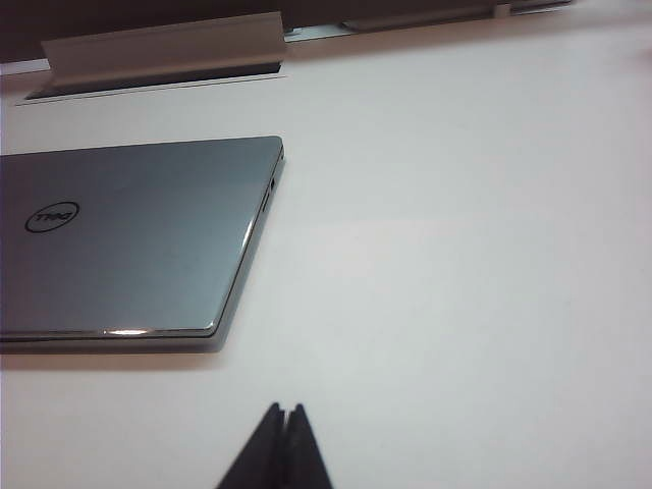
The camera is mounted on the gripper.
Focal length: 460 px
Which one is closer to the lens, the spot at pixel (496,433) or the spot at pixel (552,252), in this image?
The spot at pixel (496,433)

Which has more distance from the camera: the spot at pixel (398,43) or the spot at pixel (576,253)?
The spot at pixel (398,43)

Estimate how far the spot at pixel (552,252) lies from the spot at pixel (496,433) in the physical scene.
~13.3 centimetres

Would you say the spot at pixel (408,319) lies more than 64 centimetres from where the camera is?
No

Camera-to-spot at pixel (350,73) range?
~58.2 centimetres

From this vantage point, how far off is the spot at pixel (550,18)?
~65.5 centimetres

